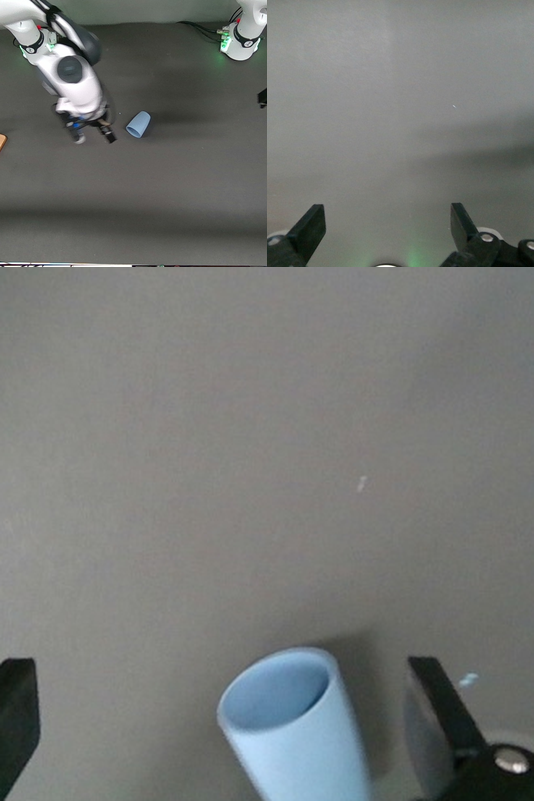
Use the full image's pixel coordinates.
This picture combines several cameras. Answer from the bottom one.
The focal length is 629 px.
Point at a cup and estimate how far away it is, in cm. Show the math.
Position in the image: (298, 741)
Edge pixels: (245, 770), (358, 731)
Size in pixels = √((358 − 245)² + (770 − 731)²) = 120 px
True size ≈ 7.3 cm
Distance from the camera = focal length × true size / size in pixels = 629 × 7.3 / 120 = 38.3 cm
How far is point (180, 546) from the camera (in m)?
0.422
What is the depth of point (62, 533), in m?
0.425
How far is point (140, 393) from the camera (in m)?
0.406
